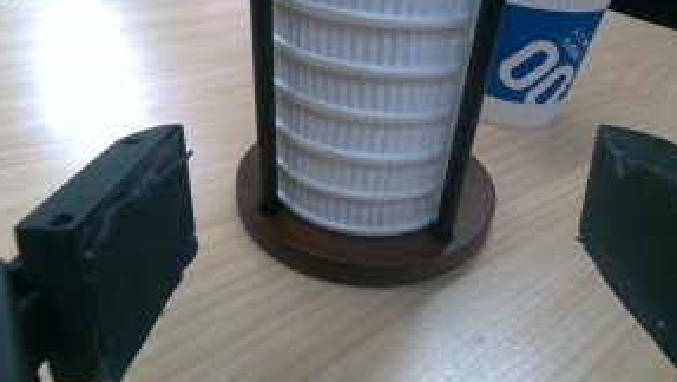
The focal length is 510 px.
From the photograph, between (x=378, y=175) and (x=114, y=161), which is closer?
(x=114, y=161)

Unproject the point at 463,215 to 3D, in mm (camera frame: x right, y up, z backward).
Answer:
(48, -9, -197)

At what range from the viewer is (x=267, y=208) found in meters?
0.191

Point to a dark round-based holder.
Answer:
(359, 258)

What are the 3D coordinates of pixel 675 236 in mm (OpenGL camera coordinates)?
(52, -7, -77)

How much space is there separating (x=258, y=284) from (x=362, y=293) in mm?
36

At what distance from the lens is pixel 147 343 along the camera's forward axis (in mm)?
157

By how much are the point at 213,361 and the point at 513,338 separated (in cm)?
9.3

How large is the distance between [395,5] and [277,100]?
5.4cm

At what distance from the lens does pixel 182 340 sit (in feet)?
0.522

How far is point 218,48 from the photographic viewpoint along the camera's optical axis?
1.154 feet

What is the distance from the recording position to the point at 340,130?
162mm

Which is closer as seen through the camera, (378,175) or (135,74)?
(378,175)

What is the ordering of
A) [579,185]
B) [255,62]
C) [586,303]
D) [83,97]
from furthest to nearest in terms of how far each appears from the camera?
[83,97] → [579,185] → [586,303] → [255,62]

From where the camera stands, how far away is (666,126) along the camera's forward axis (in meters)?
0.295

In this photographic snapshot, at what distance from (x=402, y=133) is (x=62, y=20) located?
1.102ft

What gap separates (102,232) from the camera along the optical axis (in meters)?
0.073

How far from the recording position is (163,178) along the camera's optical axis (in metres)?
0.090
